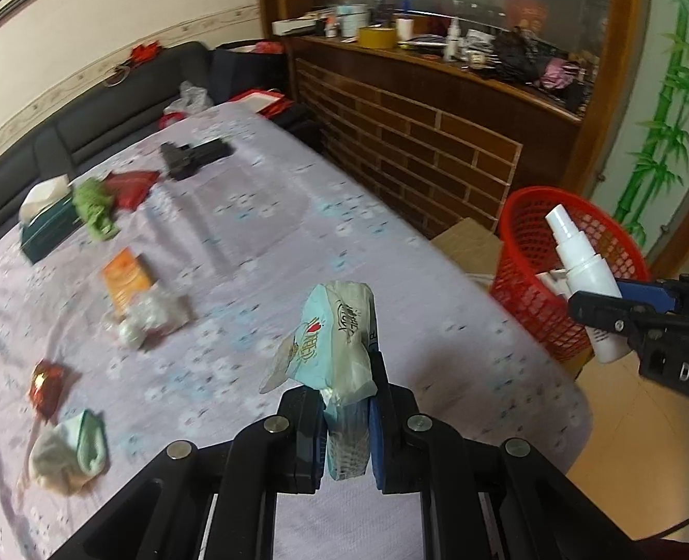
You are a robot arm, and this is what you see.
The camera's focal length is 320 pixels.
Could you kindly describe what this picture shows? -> Black grippers hold a crinkled pale packet and a white spray bottle near a cluttered table, with a red basket, a dark sofa and a brick-patterned counter around it.
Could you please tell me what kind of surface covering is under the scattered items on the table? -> A floral tablecloth
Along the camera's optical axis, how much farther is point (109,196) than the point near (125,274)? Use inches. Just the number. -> 4.0
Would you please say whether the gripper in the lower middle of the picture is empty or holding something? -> It is holding a soft, pale packet between its jaws.
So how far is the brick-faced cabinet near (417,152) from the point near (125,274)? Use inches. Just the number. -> 28.0
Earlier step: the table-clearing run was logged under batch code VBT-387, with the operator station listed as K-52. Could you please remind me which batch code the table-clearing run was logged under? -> VBT-387
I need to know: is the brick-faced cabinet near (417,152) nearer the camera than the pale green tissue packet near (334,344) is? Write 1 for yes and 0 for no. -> 0
